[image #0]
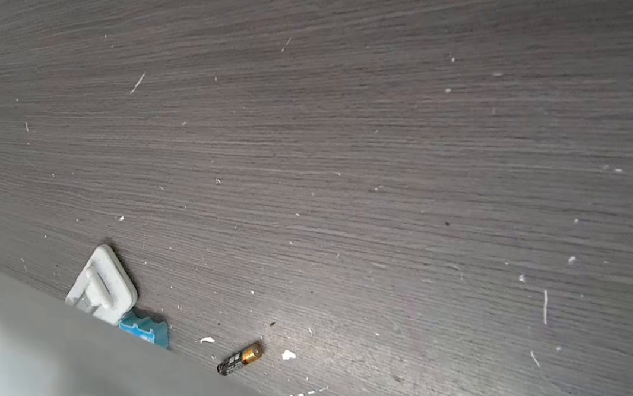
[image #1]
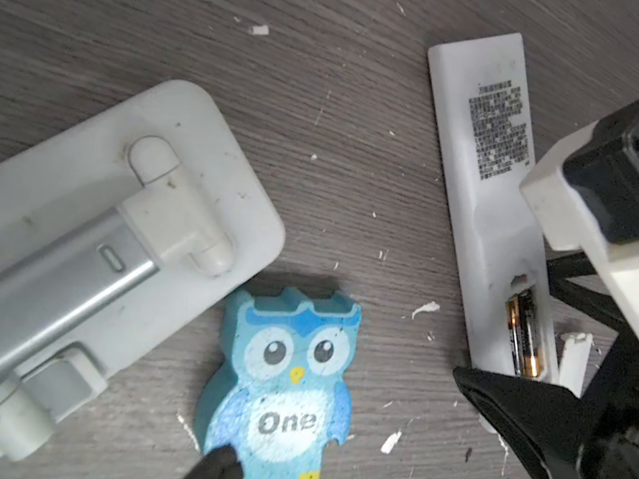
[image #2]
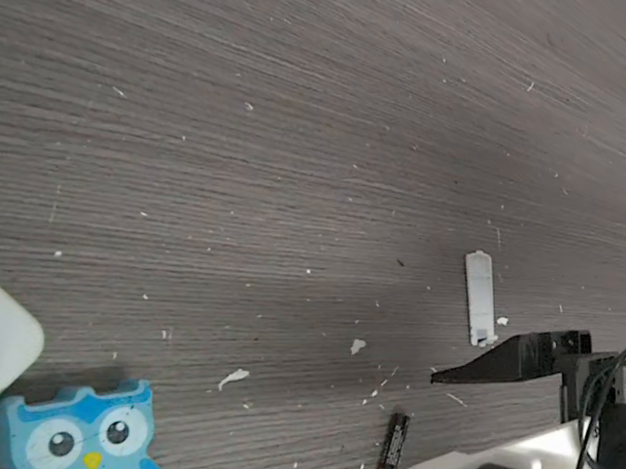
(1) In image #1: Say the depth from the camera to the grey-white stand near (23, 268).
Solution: 145 millimetres
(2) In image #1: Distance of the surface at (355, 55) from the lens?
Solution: 192 millimetres
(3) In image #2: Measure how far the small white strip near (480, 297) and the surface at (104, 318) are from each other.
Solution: 245 millimetres
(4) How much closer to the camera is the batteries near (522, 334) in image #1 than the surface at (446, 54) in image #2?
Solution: 235 millimetres
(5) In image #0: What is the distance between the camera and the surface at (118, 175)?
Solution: 343 millimetres
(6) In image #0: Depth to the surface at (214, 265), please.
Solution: 310 millimetres
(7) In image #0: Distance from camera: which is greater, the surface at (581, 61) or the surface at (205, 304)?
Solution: the surface at (205, 304)
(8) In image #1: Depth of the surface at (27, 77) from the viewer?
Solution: 157 millimetres
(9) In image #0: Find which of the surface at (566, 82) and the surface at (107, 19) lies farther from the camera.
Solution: the surface at (107, 19)
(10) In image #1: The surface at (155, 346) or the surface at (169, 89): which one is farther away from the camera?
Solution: the surface at (155, 346)
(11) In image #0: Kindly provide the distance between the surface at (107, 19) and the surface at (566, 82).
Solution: 329 millimetres
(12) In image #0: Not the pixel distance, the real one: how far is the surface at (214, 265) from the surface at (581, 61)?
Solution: 241 millimetres
